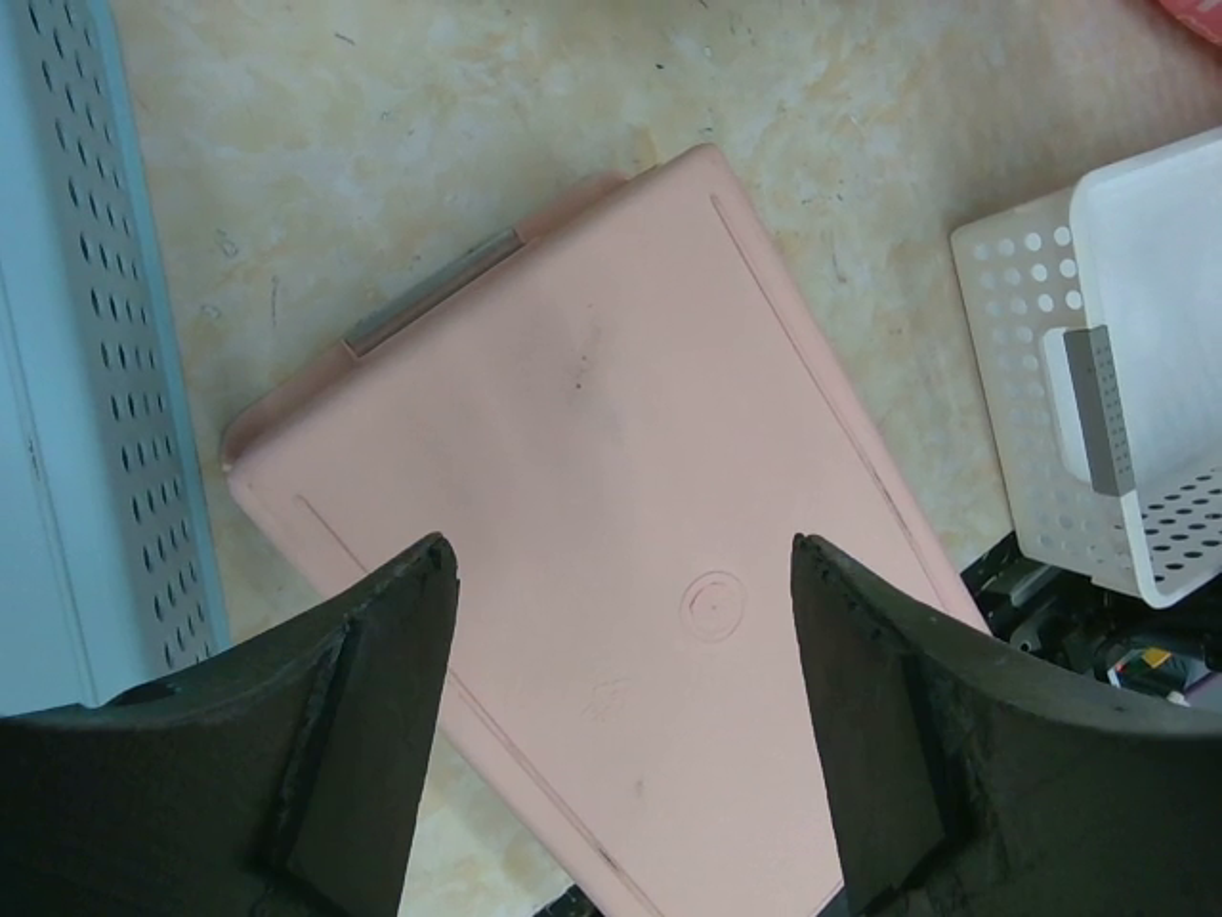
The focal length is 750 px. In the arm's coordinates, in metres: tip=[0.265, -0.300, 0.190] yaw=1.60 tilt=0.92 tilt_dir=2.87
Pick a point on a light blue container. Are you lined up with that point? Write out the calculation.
Light blue container: at (107, 564)
Spot straight below the gripper: (526, 518)
Gap right in the picture ~ -0.113 m
Gap up in the picture ~ -0.008 m
Picture right, in the arm's axes = (cos(yaw), sin(yaw)) = (cos(1.60), sin(1.60)) = (-0.029, 1.000)
Picture up, in the arm's axes = (-sin(yaw), cos(yaw)) = (-1.000, -0.029)
Move = gap right * picture right + gap up * picture up = -0.113 * (-0.029, 1.000) + (-0.008) * (-1.000, -0.029) = (0.011, -0.113) m
Goal = tip + move = (0.265, -0.300) + (0.011, -0.113) = (0.276, -0.413) m
Length of the move = sqrt(0.011**2 + (-0.113)**2) = 0.114 m
Lined up (within 0.02 m)? 0.114 >= 0.02, so no
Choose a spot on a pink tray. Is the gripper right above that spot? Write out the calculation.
Pink tray: at (625, 415)
Spot straight below the gripper: (526, 518)
Gap right in the picture ~ 0.033 m
Gap up in the picture ~ 0.033 m
Picture right, in the arm's axes = (cos(yaw), sin(yaw)) = (cos(1.60), sin(1.60)) = (-0.029, 1.000)
Picture up, in the arm's axes = (-sin(yaw), cos(yaw)) = (-1.000, -0.029)
Move = gap right * picture right + gap up * picture up = 0.033 * (-0.029, 1.000) + 0.033 * (-1.000, -0.029) = (-0.034, 0.032) m
Goal = tip + move = (0.265, -0.300) + (-0.034, 0.032) = (0.231, -0.268) m
Length of the move = sqrt((-0.034)**2 + 0.032**2) = 0.047 m
Lined up (within 0.02 m)? 0.047 >= 0.02, so no
